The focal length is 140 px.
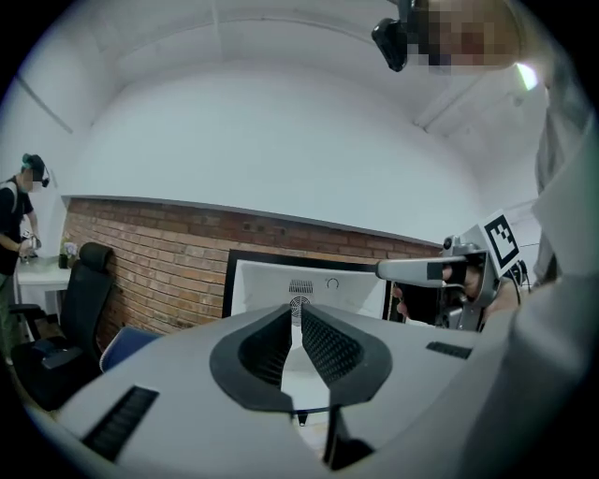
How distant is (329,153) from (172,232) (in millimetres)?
981

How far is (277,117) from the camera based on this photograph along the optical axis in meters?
0.693

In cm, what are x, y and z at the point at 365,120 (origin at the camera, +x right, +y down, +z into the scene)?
(50.5, -88.4, 82.4)

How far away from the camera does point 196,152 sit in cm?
58.1

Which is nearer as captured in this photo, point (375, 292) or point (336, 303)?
point (375, 292)

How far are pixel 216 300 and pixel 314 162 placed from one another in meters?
0.874

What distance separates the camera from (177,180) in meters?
0.547

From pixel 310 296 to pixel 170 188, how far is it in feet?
2.676

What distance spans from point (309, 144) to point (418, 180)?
866 mm

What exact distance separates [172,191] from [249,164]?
0.407m

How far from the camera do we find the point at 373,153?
77.5 cm

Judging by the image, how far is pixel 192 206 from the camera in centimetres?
61.0

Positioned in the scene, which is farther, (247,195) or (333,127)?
(333,127)

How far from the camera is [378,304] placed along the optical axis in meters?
0.336

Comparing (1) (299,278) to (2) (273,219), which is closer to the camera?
(1) (299,278)

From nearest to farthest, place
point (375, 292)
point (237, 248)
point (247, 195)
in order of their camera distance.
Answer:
point (375, 292) < point (247, 195) < point (237, 248)

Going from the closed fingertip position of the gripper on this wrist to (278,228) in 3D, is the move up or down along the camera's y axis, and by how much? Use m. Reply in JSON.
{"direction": "up", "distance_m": 0.098}

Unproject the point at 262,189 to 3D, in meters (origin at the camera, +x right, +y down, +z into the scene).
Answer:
(-0.163, -0.217, 0.614)

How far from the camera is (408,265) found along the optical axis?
5.19 inches

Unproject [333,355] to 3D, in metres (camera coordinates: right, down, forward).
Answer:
(0.020, 0.068, 0.066)

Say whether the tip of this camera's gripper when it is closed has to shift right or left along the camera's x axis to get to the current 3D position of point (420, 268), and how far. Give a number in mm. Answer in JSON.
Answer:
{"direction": "right", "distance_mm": 122}

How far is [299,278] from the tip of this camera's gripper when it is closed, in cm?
40.7

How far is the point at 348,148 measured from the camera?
29.16 inches

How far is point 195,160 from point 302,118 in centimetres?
66.9

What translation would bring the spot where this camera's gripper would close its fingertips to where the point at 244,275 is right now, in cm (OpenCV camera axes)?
(-13.4, 3.7, 20.4)

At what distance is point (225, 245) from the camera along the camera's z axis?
2.227 ft

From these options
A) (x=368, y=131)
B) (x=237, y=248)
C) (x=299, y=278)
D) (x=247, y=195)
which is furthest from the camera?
(x=368, y=131)
